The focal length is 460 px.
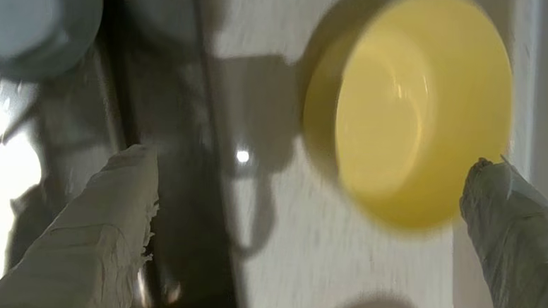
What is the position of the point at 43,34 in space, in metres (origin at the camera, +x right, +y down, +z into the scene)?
(-0.185, -0.095, 0.370)

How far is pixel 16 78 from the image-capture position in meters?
0.369

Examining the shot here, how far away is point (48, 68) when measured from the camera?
1.235ft

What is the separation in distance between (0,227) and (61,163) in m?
0.073

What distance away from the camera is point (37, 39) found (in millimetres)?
370

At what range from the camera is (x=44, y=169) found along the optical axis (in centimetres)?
38.7

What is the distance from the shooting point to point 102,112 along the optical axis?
40.1 centimetres

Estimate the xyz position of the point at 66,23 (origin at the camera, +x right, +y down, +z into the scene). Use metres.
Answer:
(-0.167, -0.104, 0.374)

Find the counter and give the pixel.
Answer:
[274,237]

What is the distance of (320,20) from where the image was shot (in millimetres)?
249

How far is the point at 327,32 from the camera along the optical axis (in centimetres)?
25.1

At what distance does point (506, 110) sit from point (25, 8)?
13.89 inches

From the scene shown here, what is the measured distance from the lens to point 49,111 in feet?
1.256
